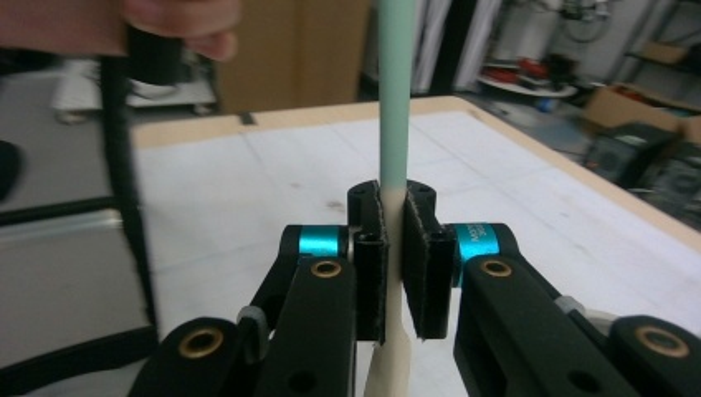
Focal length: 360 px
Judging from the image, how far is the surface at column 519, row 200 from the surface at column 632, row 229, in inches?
About 4.9 in.
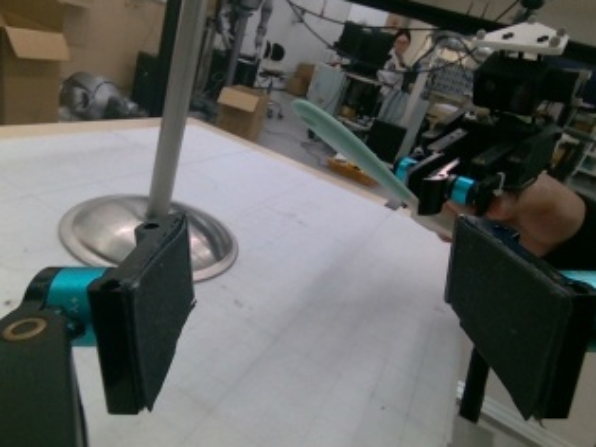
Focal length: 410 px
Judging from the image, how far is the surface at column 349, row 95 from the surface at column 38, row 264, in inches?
About 157.9 in.
